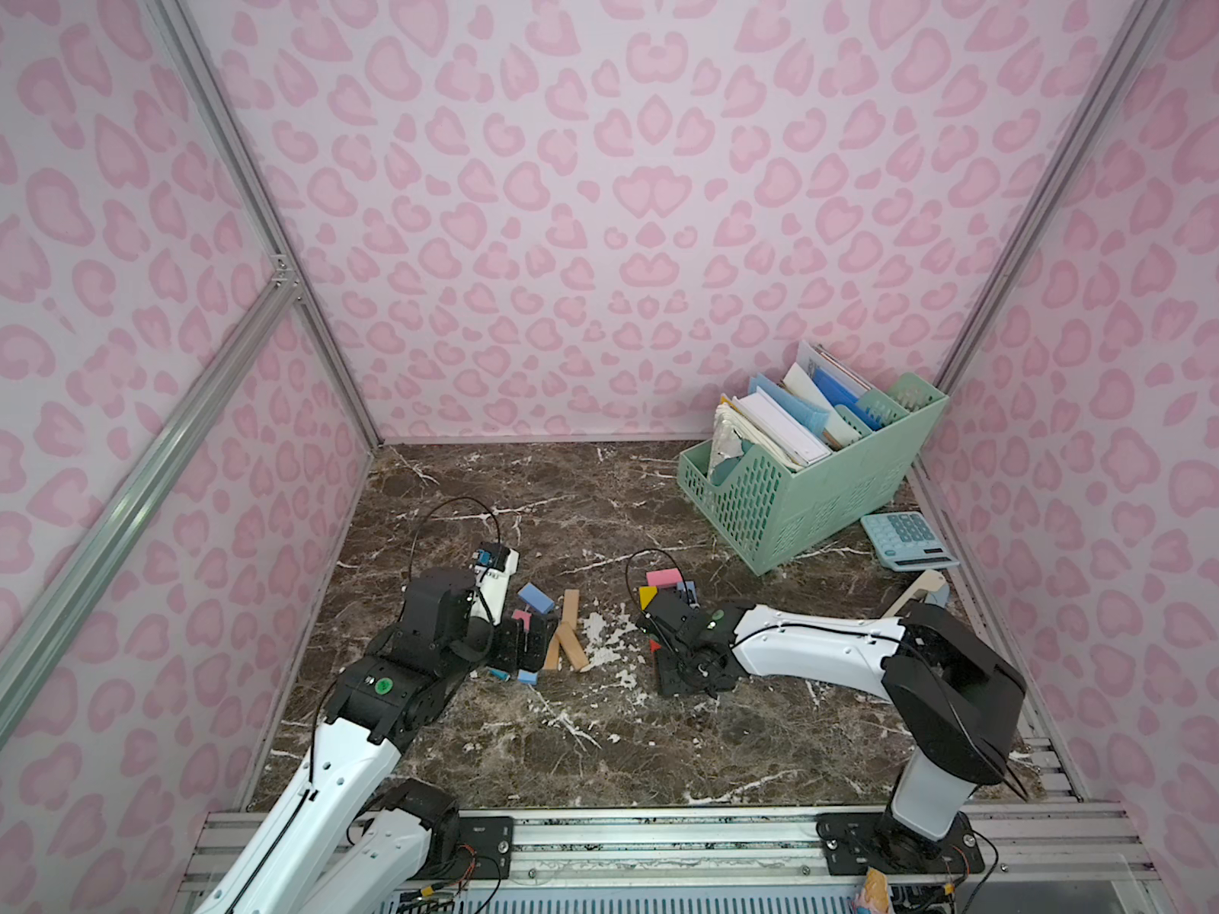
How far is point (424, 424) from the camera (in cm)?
125.4
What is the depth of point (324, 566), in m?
1.091
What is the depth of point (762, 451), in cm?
85.1
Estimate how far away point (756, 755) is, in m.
0.827
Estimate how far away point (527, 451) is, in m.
1.225
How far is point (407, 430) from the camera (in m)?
1.271
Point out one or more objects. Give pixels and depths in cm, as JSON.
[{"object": "blue folder", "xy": [836, 391], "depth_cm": 99.5}, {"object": "green plastic file basket", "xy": [772, 514], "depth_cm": 89.6}, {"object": "white papers stack", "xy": [743, 418], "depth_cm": 89.7}, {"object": "upright wooden block", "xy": [571, 595], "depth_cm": 98.6}]
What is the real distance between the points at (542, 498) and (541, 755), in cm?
48.2
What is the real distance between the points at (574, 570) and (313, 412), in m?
0.570
